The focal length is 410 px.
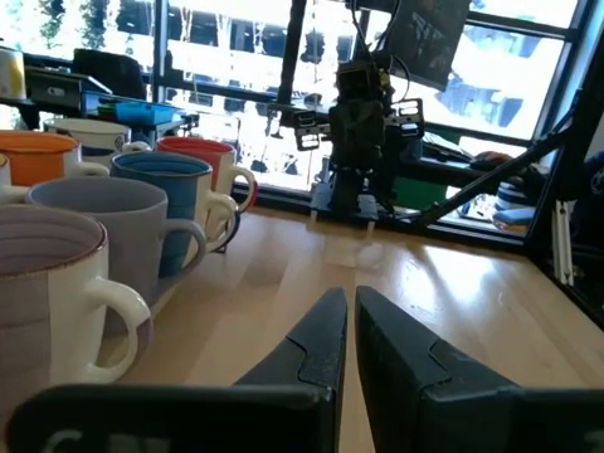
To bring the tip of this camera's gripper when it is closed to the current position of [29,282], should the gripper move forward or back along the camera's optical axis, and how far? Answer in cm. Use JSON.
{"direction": "forward", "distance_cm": 6.0}

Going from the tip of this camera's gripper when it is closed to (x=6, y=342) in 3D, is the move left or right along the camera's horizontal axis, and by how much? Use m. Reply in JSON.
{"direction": "left", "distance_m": 0.138}

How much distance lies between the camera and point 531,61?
10.558 ft

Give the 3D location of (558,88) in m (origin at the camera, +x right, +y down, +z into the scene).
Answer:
(2.064, -1.110, 3.227)

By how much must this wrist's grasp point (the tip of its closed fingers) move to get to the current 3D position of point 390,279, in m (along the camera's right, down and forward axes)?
(0.110, 0.054, 0.451)

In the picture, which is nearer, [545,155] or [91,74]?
[545,155]

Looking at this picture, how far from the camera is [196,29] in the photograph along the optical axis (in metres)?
3.27

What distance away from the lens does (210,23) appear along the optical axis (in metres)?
3.25

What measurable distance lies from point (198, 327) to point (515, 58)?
12.018 feet

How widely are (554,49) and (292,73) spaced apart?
9.601 ft

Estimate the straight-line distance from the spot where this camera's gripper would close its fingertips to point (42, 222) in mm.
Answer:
198

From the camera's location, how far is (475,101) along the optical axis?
335.8cm

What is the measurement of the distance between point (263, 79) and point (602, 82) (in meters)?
3.00

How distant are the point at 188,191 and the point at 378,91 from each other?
36.6 cm

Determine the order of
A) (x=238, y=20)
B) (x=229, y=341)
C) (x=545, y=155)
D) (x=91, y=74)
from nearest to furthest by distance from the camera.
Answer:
(x=229, y=341) < (x=545, y=155) < (x=91, y=74) < (x=238, y=20)

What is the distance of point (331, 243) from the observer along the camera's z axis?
2.136 feet

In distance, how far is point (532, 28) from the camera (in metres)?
3.12

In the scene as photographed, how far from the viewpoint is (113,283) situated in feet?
0.66

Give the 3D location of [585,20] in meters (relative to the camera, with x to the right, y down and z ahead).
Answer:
(2.148, -1.557, 3.027)

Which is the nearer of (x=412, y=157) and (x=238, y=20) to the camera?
(x=412, y=157)

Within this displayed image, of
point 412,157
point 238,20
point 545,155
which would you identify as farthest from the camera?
point 238,20

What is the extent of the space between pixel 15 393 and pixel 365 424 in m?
0.23

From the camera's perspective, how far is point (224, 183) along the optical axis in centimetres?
45.3

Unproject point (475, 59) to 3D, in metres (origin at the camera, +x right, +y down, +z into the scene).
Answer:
(1.396, -1.344, 3.254)

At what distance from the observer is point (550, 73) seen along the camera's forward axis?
3.24 meters

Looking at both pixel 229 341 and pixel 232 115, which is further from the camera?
pixel 232 115

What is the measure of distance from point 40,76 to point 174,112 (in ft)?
2.00
